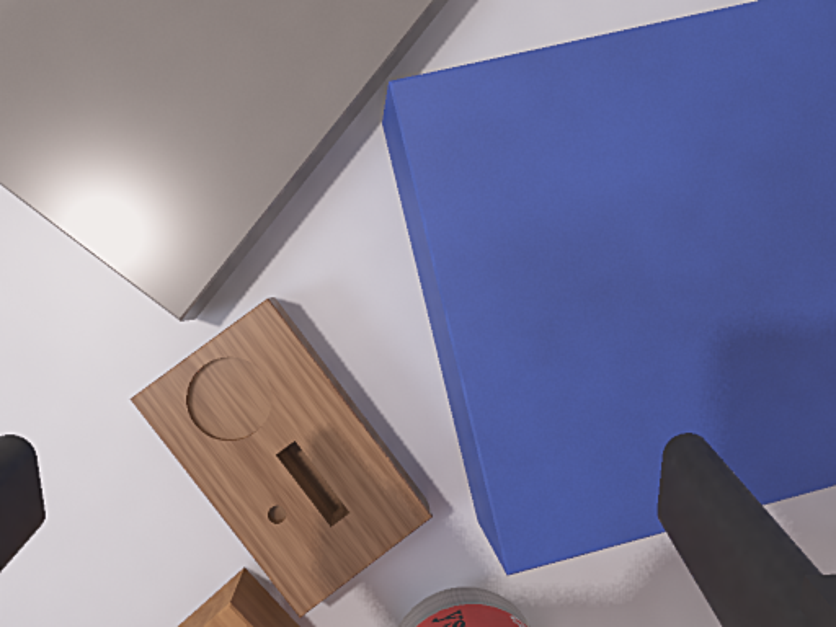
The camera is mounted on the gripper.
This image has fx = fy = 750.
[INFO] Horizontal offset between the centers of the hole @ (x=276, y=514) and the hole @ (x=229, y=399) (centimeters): 4
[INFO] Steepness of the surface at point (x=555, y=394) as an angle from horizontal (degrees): 0
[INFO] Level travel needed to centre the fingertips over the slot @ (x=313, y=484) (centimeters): 3
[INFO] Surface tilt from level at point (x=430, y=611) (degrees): 90
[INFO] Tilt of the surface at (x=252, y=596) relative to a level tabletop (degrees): 90
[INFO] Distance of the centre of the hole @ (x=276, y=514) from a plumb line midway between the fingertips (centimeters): 4
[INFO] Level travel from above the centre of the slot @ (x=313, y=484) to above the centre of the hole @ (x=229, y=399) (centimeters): 4
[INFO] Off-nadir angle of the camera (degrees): 5
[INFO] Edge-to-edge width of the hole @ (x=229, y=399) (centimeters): 3
